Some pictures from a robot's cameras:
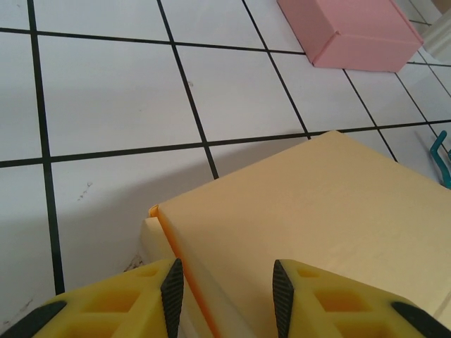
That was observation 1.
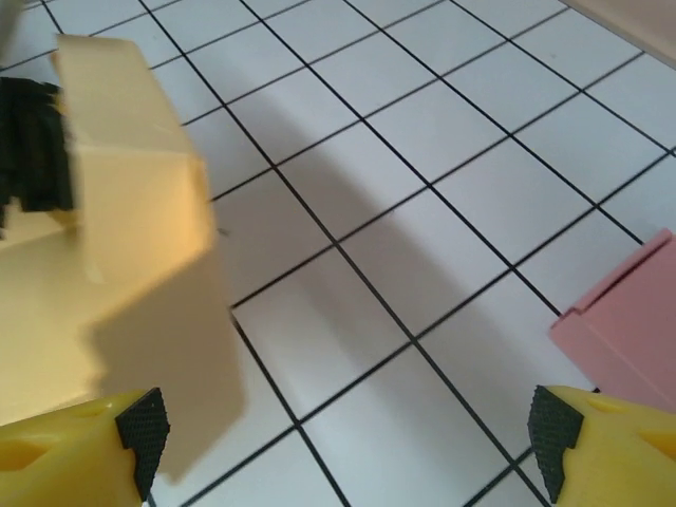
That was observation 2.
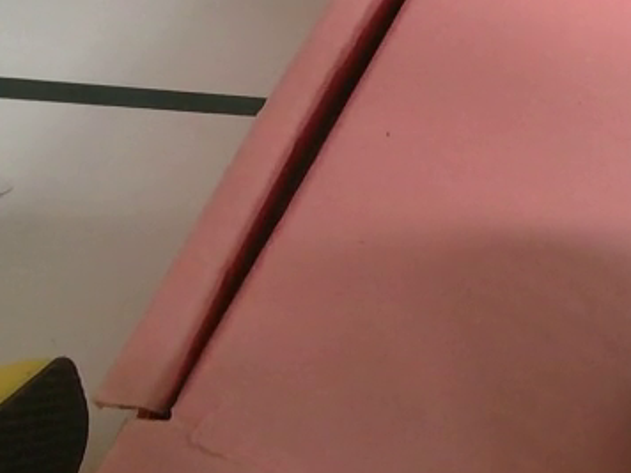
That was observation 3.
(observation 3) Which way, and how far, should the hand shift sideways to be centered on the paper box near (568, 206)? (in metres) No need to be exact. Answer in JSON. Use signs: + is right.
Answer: {"right_m": 0.03}
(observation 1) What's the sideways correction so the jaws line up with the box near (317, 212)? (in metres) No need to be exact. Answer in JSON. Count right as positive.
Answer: {"right_m": 0.05}
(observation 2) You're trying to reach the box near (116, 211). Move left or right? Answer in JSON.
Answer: {"value": "left"}
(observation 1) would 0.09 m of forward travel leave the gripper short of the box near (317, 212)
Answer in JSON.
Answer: {"value": false}
